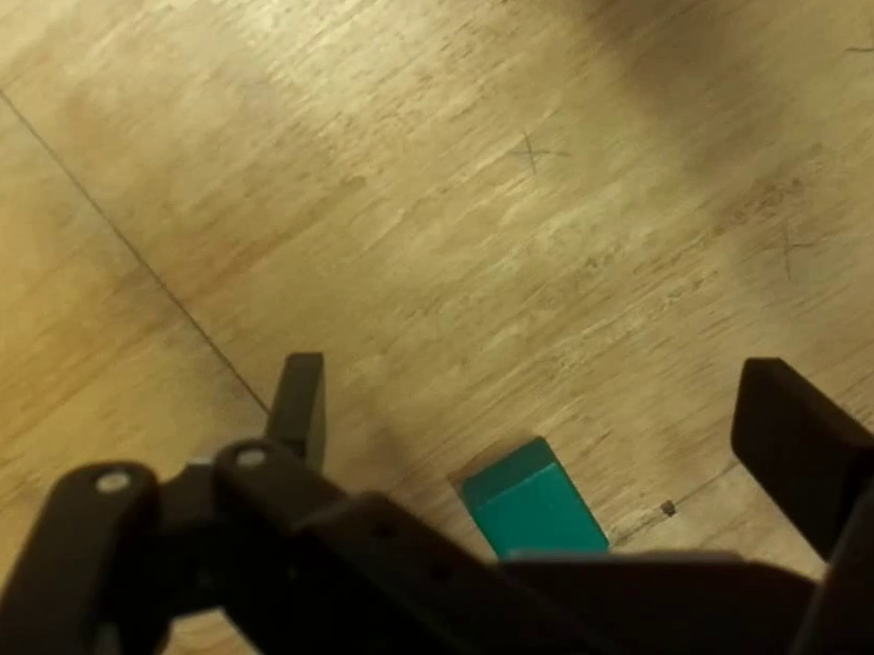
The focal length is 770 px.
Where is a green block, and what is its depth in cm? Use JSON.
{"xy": [524, 500], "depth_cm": 23.9}
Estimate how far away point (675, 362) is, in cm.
25.7
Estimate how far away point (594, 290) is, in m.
0.25
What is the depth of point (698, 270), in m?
0.25
